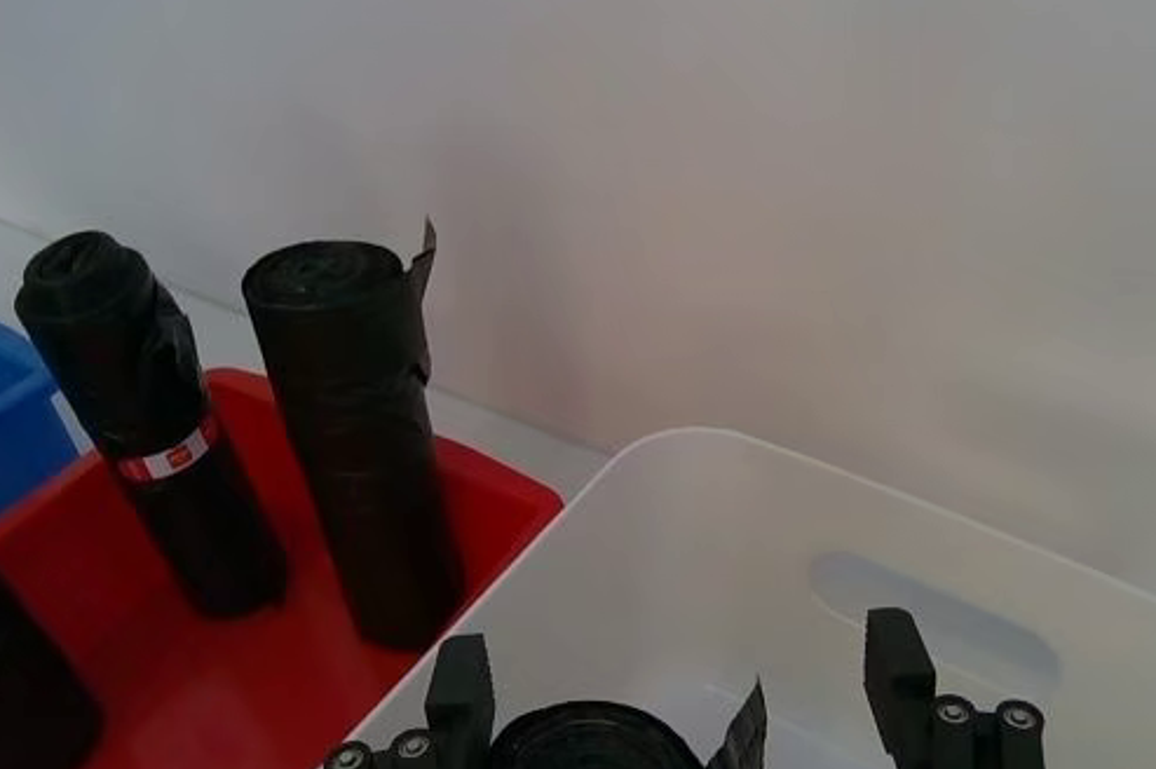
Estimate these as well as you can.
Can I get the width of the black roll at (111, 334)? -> roughly 3.8 cm
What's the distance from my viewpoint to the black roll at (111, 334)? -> Maybe 28.0 cm.
